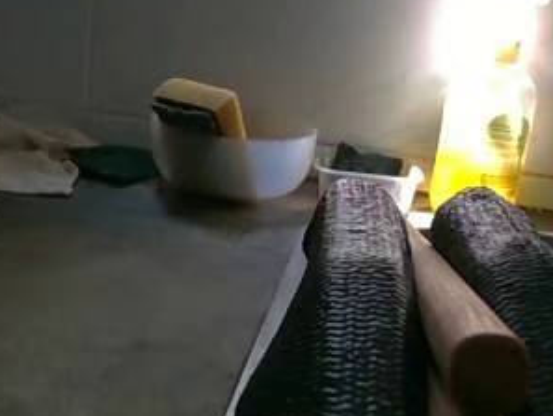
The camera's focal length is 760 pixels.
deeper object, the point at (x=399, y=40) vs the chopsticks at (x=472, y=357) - the point at (x=399, y=40)
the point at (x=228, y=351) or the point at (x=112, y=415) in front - the point at (x=112, y=415)
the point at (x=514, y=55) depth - 604 millimetres
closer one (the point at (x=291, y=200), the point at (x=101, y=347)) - the point at (x=101, y=347)
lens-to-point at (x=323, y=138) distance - 694 millimetres
